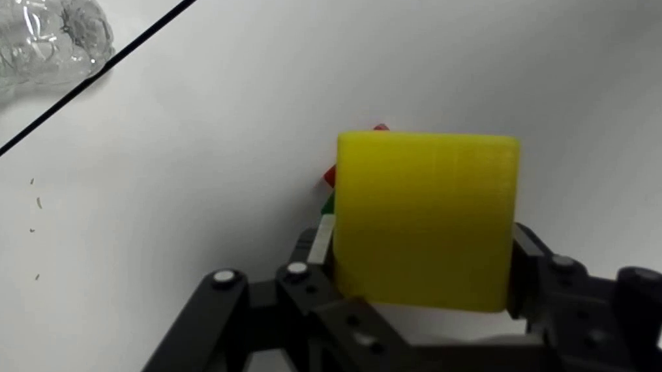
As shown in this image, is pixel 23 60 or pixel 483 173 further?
pixel 23 60

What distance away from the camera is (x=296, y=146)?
0.339 meters

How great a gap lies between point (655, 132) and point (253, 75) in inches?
10.89

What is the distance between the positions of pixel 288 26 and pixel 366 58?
6.2 cm

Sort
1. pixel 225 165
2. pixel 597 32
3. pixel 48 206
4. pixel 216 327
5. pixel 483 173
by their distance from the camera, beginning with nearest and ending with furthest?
1. pixel 216 327
2. pixel 483 173
3. pixel 597 32
4. pixel 225 165
5. pixel 48 206

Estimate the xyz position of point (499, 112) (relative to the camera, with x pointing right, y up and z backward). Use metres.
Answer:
(0.116, 0.051, -0.310)

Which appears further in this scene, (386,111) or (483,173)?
(386,111)

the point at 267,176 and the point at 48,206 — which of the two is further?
the point at 48,206

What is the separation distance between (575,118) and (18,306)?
0.498 m

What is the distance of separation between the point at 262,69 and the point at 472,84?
0.152 m

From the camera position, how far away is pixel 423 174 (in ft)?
0.444

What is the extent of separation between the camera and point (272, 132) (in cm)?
34.1

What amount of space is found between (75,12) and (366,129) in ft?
0.736

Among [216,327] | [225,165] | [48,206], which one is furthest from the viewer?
[48,206]

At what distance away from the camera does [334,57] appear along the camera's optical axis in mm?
323

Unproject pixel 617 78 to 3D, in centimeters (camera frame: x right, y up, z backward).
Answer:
(18.6, 7.0, -29.4)

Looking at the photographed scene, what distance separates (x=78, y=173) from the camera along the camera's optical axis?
14.88 inches

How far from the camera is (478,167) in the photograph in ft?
0.435

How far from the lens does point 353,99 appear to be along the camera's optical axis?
1.068ft

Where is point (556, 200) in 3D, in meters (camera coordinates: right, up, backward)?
(0.157, -0.010, -0.314)

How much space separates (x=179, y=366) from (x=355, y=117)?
0.853 feet

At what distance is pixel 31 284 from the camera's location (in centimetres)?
40.8

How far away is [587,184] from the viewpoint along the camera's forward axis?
30.9cm
